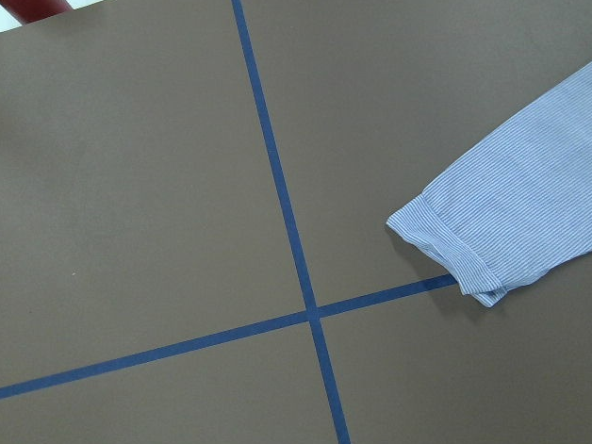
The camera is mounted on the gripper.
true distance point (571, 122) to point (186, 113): 377 mm
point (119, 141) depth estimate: 458 mm
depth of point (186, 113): 457 mm
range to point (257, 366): 392 mm
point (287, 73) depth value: 455 mm
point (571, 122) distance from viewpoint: 410 mm
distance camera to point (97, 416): 397 mm
